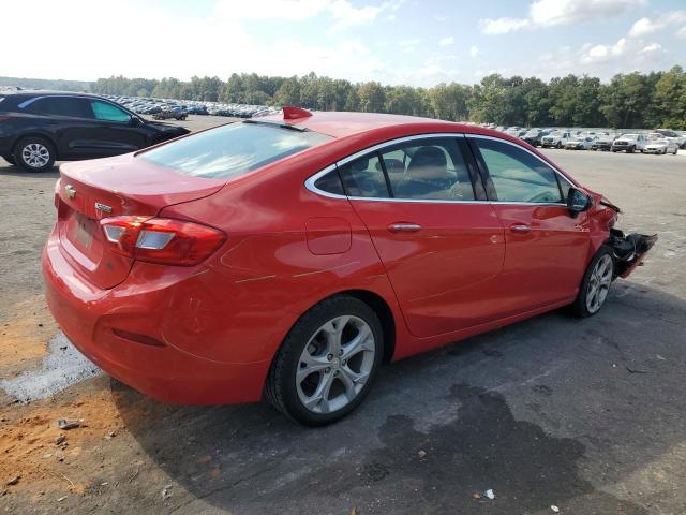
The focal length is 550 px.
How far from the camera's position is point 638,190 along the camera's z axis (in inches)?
563

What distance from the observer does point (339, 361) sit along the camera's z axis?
117 inches

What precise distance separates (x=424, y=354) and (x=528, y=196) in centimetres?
138

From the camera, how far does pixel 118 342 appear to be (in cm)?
251

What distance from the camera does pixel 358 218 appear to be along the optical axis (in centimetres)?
290

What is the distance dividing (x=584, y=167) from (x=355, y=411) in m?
21.3

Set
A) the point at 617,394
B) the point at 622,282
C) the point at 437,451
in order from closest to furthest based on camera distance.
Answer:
the point at 437,451, the point at 617,394, the point at 622,282

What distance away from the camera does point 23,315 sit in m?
4.24

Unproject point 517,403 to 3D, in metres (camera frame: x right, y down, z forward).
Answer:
(1.07, 0.90, 3.36)

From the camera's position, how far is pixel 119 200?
260cm

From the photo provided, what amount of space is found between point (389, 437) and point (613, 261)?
3191mm

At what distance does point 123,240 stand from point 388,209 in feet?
4.54

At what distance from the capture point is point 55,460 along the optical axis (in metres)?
2.64

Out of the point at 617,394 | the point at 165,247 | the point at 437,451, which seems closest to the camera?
the point at 165,247

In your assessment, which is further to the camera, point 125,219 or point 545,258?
point 545,258

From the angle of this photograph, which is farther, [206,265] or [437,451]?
[437,451]

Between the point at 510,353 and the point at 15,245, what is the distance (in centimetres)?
530

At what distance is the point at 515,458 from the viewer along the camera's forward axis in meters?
2.83

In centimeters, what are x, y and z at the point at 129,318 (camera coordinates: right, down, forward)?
(-96, 27, 245)

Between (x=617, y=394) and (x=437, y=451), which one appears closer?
(x=437, y=451)

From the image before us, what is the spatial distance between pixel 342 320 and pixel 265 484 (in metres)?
0.88

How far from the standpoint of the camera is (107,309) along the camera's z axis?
251 centimetres

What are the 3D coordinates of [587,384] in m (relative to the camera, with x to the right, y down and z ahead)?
(1.65, 0.85, 3.69)
